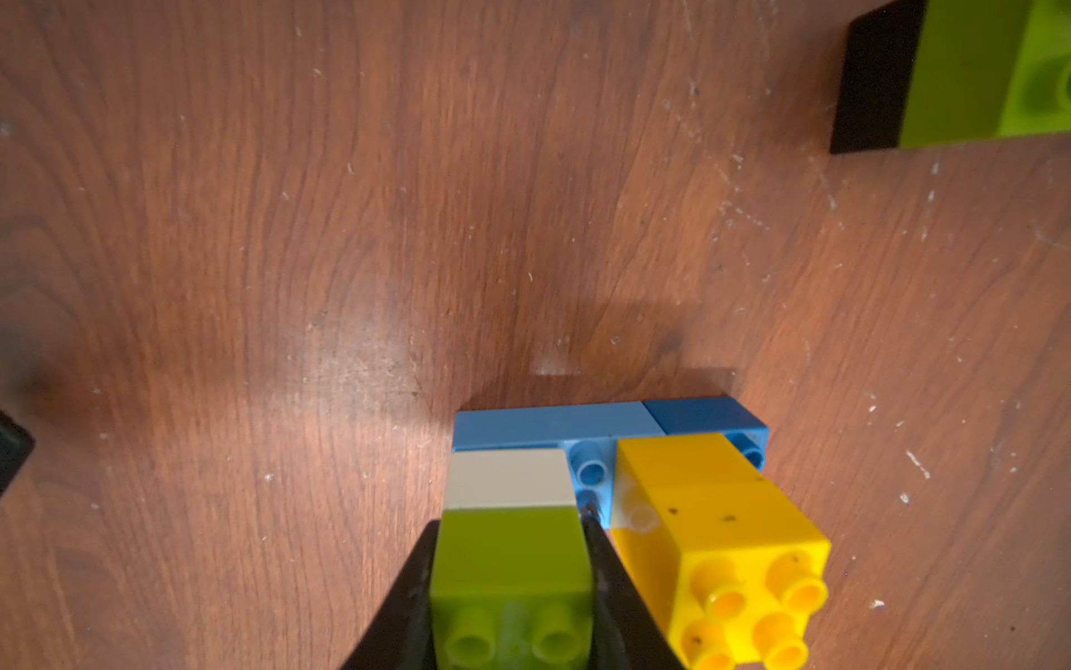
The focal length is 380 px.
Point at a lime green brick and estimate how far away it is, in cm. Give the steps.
Position in the image: (511, 568)
Opposite edges: (429, 588), (592, 588)
Apparent size = 592 − 429 = 163 px
Real size ≈ 3.0 cm
Distance from the camera = focal length × real size ÷ apparent size = 380 × 3.0 ÷ 163 = 7.0 cm
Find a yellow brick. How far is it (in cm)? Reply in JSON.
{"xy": [723, 552], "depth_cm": 7.5}
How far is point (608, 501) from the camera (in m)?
0.112
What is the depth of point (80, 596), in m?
0.129
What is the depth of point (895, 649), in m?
0.183
